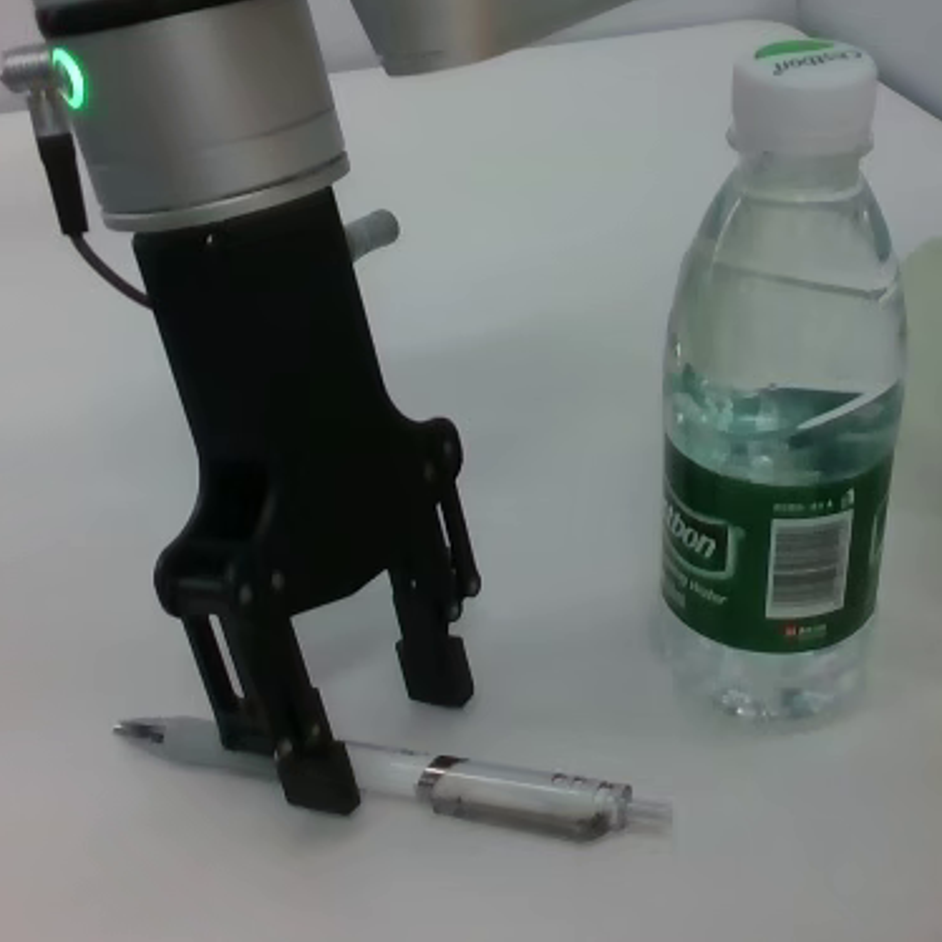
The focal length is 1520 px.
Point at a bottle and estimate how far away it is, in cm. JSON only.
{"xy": [784, 363], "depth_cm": 35.7}
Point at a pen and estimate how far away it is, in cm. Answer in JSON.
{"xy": [532, 802], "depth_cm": 38.5}
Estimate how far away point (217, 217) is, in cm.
32.0
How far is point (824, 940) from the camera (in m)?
0.36
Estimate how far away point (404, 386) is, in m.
0.57
